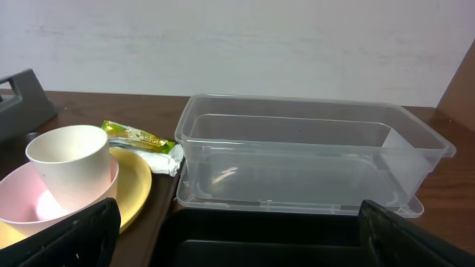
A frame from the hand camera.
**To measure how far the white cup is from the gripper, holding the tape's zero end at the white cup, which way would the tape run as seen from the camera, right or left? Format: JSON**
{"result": "right"}

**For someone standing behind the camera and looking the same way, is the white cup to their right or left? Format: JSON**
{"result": "left"}

